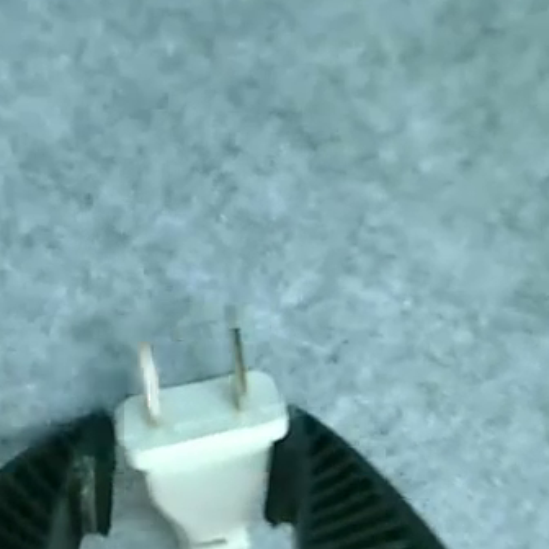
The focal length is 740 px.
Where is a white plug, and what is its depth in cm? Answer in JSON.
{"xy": [203, 424], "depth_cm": 11.0}
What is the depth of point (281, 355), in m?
0.119
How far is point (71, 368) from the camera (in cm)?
11.3
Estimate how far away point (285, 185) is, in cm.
11.0
